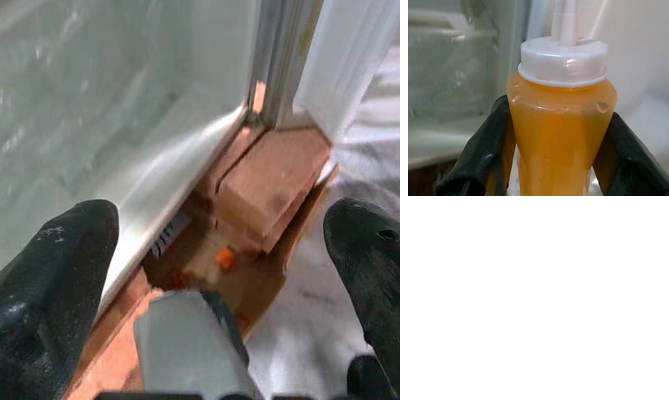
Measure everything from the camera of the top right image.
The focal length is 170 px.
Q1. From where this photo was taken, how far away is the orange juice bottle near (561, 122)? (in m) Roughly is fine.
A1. approximately 0.06 m

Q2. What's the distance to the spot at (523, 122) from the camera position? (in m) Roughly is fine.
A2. approximately 0.06 m

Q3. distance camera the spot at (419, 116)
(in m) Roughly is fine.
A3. approximately 0.35 m

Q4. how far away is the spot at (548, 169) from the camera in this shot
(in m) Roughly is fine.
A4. approximately 0.07 m

